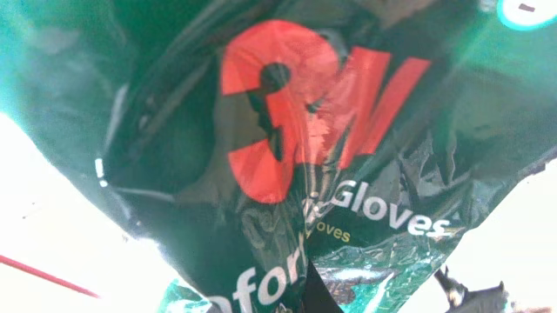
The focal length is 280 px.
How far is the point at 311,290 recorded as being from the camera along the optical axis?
0.208ft

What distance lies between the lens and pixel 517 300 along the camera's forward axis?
1.335ft
